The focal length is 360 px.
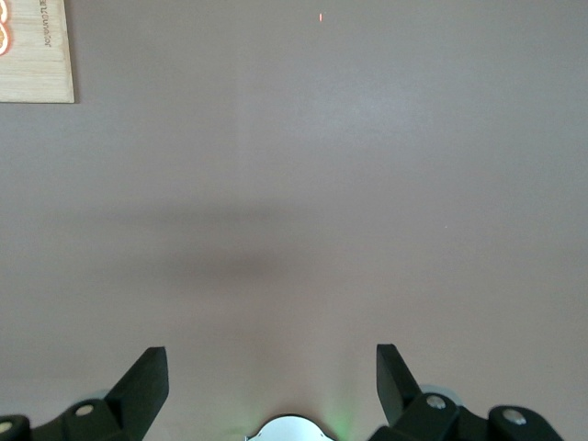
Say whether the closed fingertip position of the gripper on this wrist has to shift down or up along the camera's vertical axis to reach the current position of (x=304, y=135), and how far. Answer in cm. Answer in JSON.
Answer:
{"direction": "up", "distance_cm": 20.7}

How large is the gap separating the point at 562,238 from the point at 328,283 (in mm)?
427

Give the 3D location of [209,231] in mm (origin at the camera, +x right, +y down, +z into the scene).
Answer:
(-156, 16, 642)

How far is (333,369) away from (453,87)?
555 millimetres

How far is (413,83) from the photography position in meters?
0.587

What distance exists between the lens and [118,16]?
577mm

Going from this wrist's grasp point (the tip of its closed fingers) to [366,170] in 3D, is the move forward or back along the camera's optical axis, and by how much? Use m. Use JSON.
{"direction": "forward", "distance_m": 0.452}

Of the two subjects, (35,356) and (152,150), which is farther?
(35,356)

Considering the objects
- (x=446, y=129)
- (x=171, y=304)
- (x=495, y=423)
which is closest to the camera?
(x=495, y=423)

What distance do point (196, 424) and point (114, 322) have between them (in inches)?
10.53

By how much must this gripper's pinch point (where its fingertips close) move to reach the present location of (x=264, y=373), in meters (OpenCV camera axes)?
(-0.052, 0.238, 0.531)

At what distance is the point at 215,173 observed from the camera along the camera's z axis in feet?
2.042

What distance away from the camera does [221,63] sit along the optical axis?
1.929 ft

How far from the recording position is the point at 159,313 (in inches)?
26.58

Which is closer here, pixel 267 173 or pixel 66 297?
pixel 267 173

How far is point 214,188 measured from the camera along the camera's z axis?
0.627 metres

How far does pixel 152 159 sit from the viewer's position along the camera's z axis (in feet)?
2.034

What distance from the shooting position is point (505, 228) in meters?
0.629

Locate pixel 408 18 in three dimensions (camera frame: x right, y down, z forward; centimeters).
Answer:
(18.0, -32.7, 56.8)

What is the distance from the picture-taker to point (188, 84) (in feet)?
1.952

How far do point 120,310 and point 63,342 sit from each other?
138mm

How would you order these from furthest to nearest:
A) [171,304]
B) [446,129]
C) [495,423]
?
[171,304] → [446,129] → [495,423]

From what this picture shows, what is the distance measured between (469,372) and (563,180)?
393 mm

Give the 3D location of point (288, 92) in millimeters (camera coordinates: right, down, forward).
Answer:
(-14, -217, 594)

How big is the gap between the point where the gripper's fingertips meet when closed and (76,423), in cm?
8.3

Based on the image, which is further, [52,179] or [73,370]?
[73,370]

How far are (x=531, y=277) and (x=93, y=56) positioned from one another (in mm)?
860
